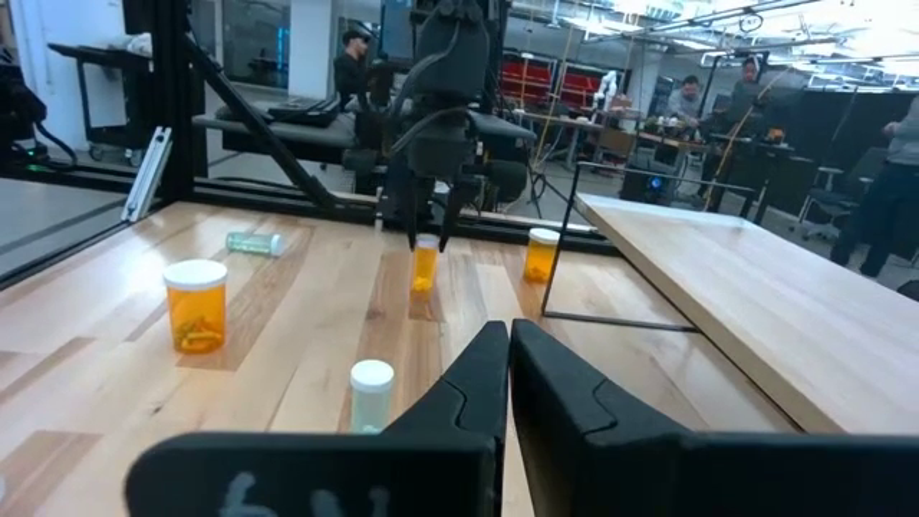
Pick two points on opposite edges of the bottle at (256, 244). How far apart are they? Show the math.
Actual span ≈ 7.1 cm
Endpoints: (225, 243), (281, 245)
Span in pixels = sqrt((281 - 225)^2 + (245 - 243)^2) = 56 px
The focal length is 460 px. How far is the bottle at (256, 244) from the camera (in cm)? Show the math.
Distance = focal length * actual span / span in pixels = 460 * 7.1 / 56 = 58.3 cm
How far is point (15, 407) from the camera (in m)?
0.296
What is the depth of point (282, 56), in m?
4.433
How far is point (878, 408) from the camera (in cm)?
17.9
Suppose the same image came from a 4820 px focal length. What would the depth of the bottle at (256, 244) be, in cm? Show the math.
Distance = focal length * actual span / span in pixels = 4820 * 7.1 / 56 = 611.1 cm
